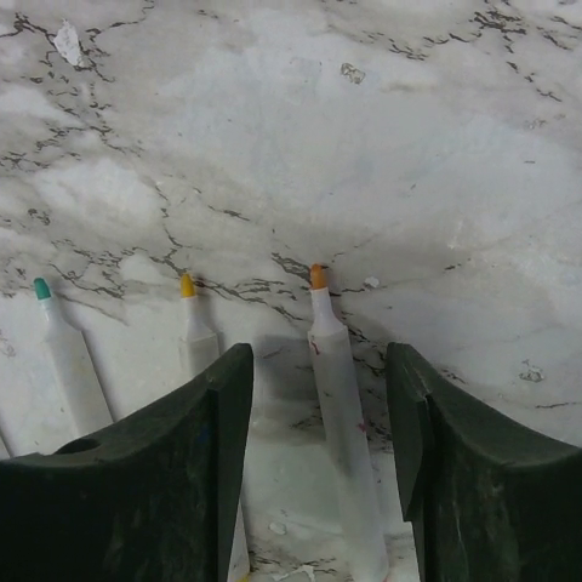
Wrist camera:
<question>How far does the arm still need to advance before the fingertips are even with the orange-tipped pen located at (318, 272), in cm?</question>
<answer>1.9cm</answer>
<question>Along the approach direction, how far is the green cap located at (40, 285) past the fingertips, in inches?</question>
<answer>0.9in</answer>
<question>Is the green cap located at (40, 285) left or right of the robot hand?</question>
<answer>left</answer>
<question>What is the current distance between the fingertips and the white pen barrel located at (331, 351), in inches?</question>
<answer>0.2in</answer>
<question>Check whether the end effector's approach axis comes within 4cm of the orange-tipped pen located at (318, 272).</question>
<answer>yes</answer>
